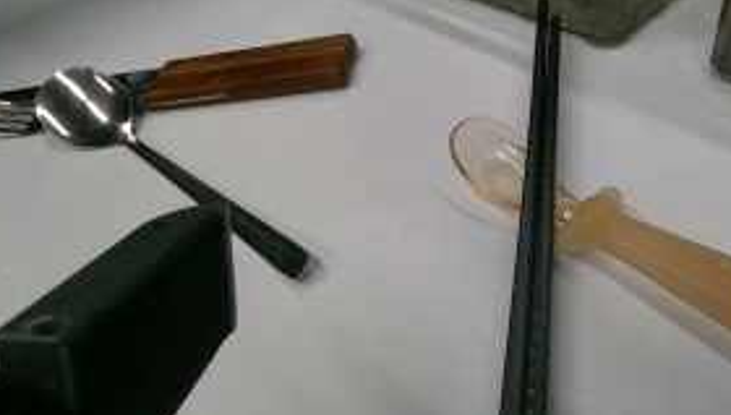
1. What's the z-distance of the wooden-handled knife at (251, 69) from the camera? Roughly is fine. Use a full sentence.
In camera coordinates, the wooden-handled knife at (251, 69) has a depth of 27 centimeters.
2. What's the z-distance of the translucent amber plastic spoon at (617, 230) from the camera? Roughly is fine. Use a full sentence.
In camera coordinates, the translucent amber plastic spoon at (617, 230) has a depth of 16 centimeters.
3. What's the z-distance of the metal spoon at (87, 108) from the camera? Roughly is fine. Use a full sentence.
In camera coordinates, the metal spoon at (87, 108) has a depth of 27 centimeters.
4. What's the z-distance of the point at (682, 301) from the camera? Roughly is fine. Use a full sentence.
In camera coordinates, the point at (682, 301) has a depth of 14 centimeters.
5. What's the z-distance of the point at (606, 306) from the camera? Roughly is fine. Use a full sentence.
In camera coordinates, the point at (606, 306) has a depth of 15 centimeters.
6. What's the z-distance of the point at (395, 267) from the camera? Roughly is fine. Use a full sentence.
In camera coordinates, the point at (395, 267) has a depth of 18 centimeters.
